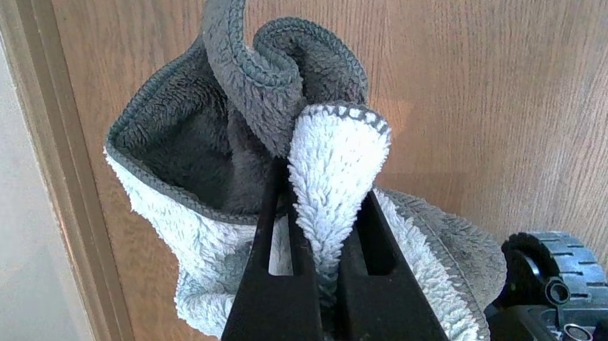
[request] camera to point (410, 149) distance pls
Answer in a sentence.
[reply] Point (410, 149) has a depth from the camera of 19.8 inches.
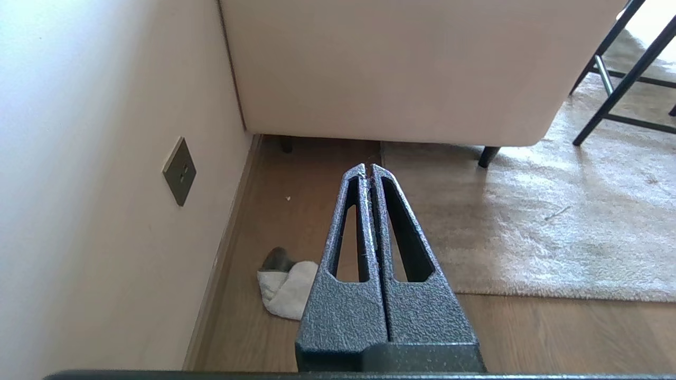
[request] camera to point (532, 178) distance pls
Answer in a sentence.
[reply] Point (532, 178) has a depth from the camera of 43.7 inches.
